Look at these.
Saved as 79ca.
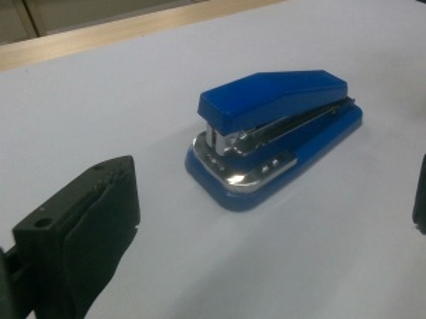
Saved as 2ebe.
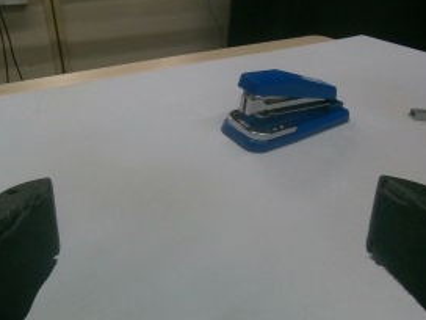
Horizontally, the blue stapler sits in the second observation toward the right.
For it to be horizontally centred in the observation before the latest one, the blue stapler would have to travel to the left.
